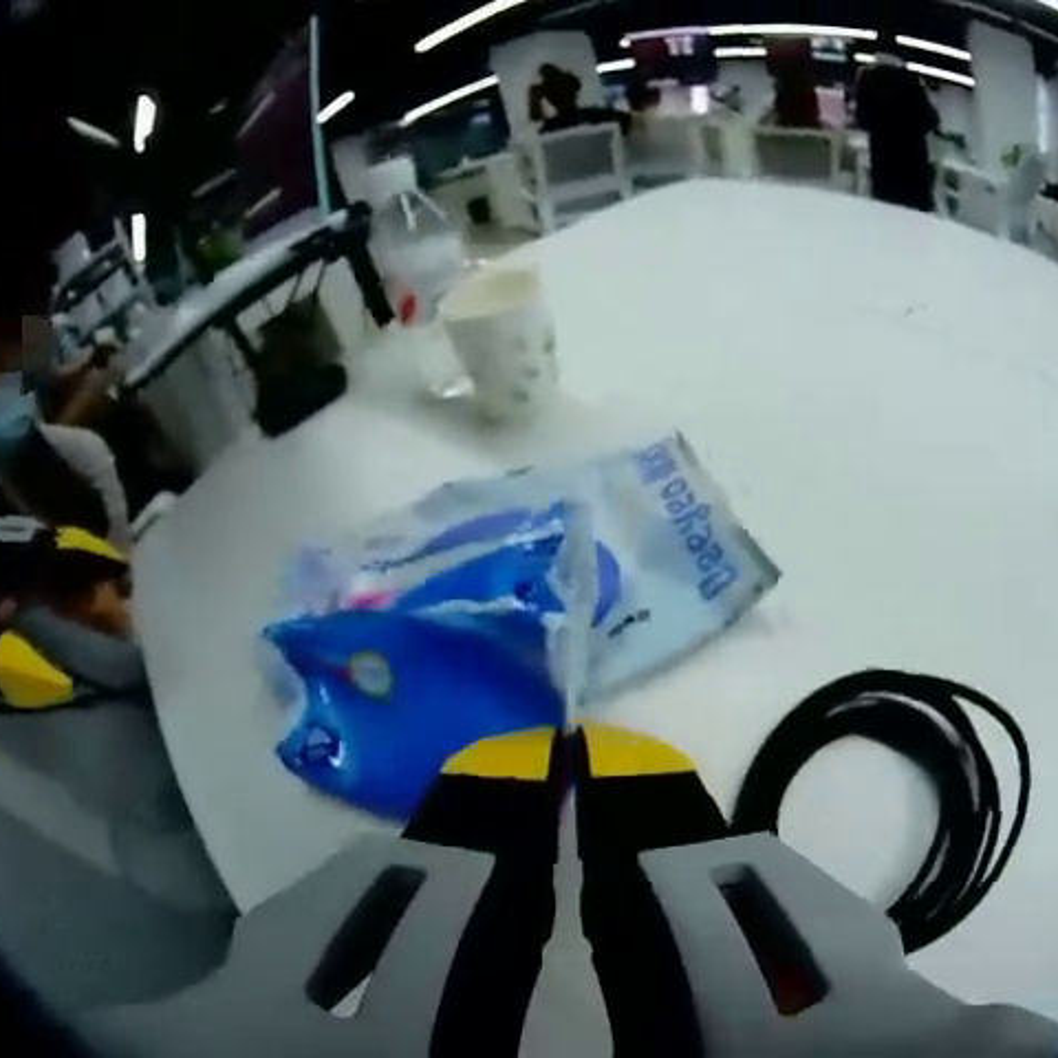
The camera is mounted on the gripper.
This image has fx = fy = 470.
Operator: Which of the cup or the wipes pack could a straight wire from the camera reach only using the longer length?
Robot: the cup
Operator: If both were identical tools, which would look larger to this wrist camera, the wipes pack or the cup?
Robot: the wipes pack
